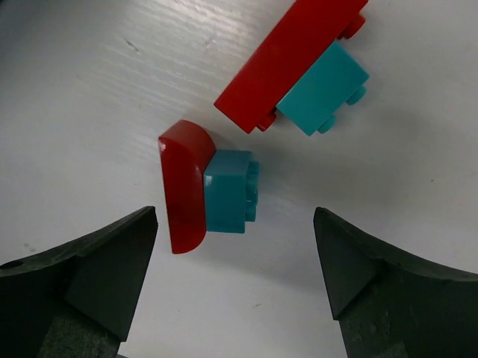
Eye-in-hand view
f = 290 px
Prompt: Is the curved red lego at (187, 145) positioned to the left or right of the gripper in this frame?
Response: left

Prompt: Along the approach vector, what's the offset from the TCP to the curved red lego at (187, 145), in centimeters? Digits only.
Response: 1.1

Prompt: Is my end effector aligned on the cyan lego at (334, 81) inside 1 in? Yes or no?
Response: No

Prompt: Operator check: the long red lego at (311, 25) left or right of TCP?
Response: right

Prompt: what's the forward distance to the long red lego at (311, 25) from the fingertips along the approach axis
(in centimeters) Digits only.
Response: 2.6

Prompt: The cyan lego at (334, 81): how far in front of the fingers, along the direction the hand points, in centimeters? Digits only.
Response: 1.7

